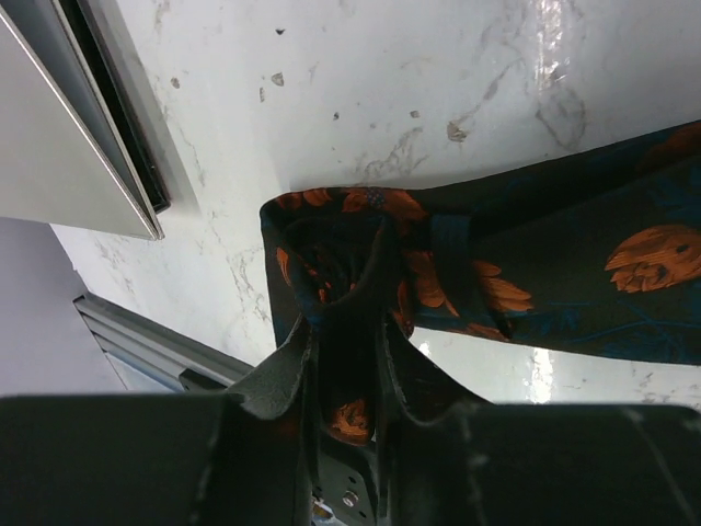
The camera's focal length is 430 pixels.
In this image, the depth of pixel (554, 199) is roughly 111 mm.
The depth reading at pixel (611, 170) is 101 mm.
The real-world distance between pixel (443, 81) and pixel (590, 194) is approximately 51 mm.
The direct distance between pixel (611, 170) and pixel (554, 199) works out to 15 mm.
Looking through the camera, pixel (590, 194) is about 106 mm away.
